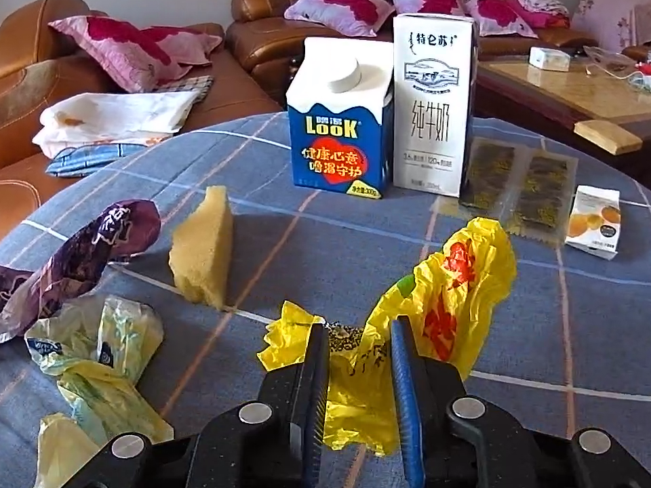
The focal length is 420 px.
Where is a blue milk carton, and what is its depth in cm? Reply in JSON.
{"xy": [342, 87], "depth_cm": 26.5}
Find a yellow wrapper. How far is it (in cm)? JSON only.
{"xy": [447, 298], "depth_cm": 13.2}
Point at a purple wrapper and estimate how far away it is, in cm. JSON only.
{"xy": [11, 298], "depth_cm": 16.1}
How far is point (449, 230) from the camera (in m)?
0.270
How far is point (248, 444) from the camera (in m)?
0.067
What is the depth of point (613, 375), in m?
0.169
